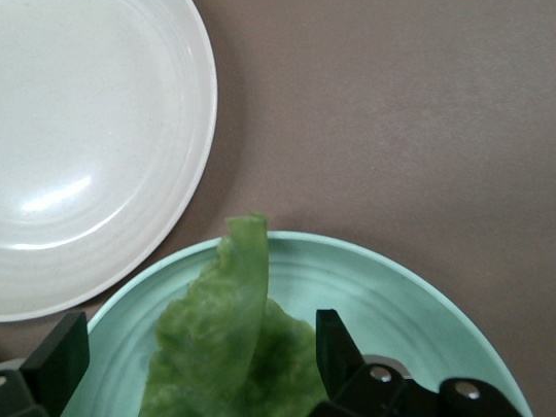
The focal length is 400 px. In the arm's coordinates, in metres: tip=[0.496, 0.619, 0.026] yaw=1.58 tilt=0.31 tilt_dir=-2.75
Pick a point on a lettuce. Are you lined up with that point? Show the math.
Lettuce: pixel (227, 345)
Spot straight below the gripper: (202, 316)
Gap right in the picture ≈ 0.010 m
Gap up in the picture ≈ -0.010 m
Picture right, in the arm's axes = (cos(yaw), sin(yaw)) = (cos(1.58), sin(1.58)) = (-0.009, 1.000)
Picture up, in the arm's axes = (-sin(yaw), cos(yaw)) = (-1.000, -0.009)
Move = gap right × picture right + gap up × picture up = 0.010 × (-0.009, 1.000) + (-0.010) × (-1.000, -0.009) = (0.010, 0.010) m
Target = tip + move = (0.496, 0.619) + (0.010, 0.010) = (0.506, 0.629) m
Distance to move = √(0.010² + 0.010²) = 0.014 m
Lined up (within 0.02 m)? 0.014 < 0.02, so yes
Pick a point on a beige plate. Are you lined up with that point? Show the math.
Beige plate: pixel (41, 118)
Spot straight below the gripper: (202, 316)
Gap right in the picture ≈ -0.089 m
Gap up in the picture ≈ 0.095 m
Picture right, in the arm's axes = (cos(yaw), sin(yaw)) = (cos(1.58), sin(1.58)) = (-0.009, 1.000)
Picture up, in the arm's axes = (-sin(yaw), cos(yaw)) = (-1.000, -0.009)
Move = gap right × picture right + gap up × picture up = -0.089 × (-0.009, 1.000) + 0.095 × (-1.000, -0.009) = (-0.094, -0.090) m
Target = tip + move = (0.496, 0.619) + (-0.094, -0.090) = (0.402, 0.529) m
Distance to move = √((-0.094)² + (-0.090)²) = 0.130 m
Lined up (within 0.02 m)? 0.130 ≥ 0.02, so no
